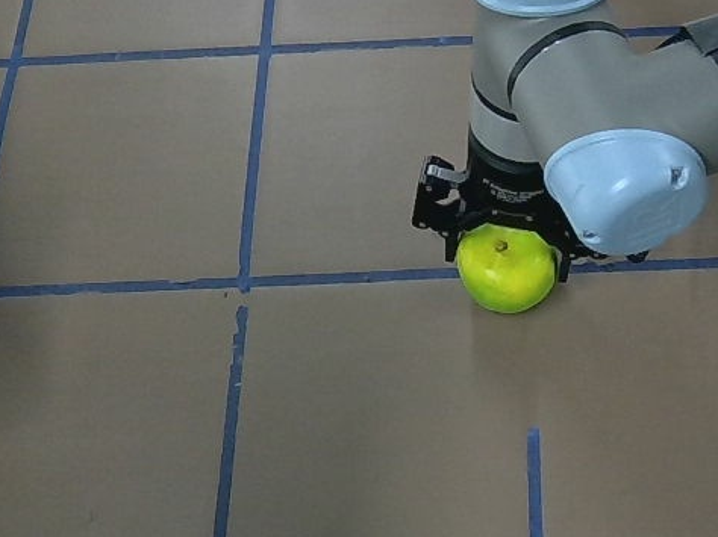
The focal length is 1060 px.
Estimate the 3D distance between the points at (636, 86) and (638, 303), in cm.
34.0
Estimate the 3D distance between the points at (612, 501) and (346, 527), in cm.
20.3
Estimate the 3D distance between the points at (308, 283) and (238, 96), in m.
0.208
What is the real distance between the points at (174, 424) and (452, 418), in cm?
22.3
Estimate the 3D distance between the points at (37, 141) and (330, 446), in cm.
41.1
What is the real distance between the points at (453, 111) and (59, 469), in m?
0.445
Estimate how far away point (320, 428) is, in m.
0.837
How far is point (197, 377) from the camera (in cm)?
86.5
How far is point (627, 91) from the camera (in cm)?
54.7
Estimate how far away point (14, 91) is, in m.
0.988
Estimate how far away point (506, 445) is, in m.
0.827
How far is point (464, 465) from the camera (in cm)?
81.9
